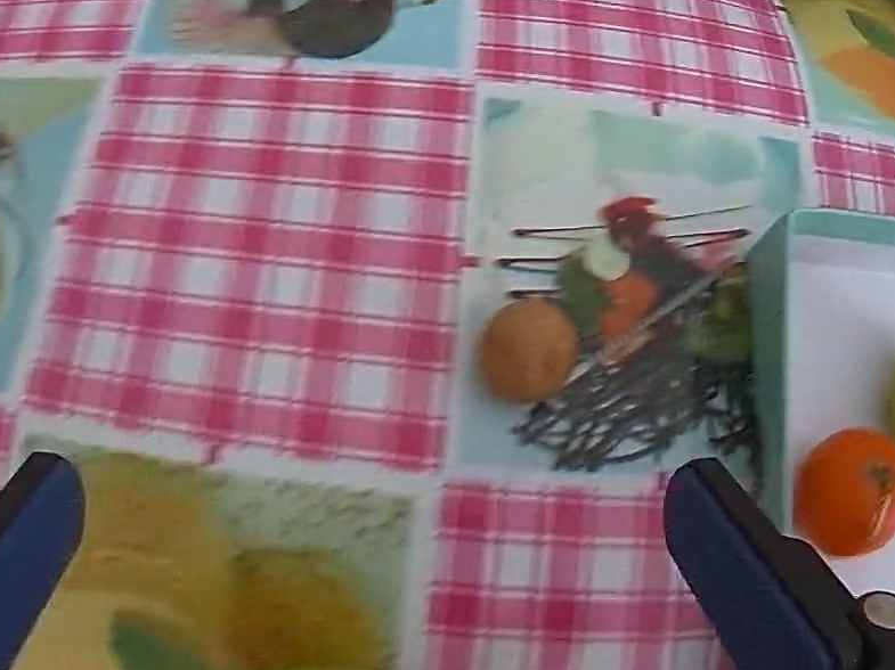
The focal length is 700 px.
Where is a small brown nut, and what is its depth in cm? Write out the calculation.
Pixel: (529, 337)
Edges: (528, 299), (528, 402)
Size in the image = 402 - 299 = 103 px
Actual size ≈ 2.6 cm
Depth = focal length × actual size / size in the image = 700 × 2.6 / 103 = 17.7 cm
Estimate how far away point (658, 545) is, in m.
0.17
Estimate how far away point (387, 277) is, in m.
0.20
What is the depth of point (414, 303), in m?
0.20
